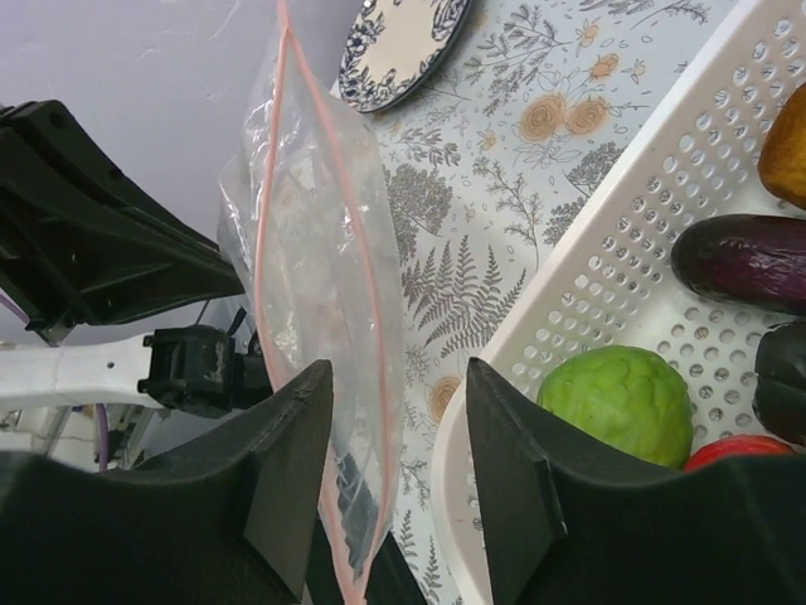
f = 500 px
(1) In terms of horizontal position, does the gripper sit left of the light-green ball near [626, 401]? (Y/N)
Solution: Y
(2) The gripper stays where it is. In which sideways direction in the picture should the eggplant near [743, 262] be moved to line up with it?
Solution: Left
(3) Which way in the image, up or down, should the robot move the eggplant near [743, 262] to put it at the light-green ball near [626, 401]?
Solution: Down
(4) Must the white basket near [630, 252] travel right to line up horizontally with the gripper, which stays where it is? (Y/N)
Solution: N
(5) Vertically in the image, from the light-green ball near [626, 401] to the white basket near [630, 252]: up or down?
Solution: Up
